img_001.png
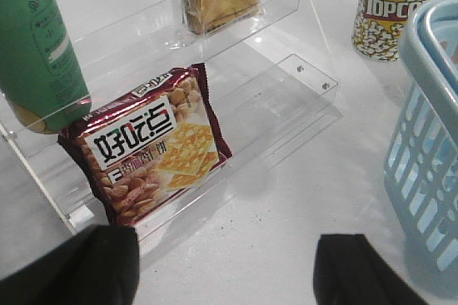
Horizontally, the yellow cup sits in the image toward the right.
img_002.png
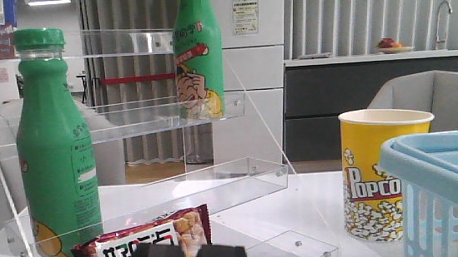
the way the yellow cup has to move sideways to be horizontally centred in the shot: left.
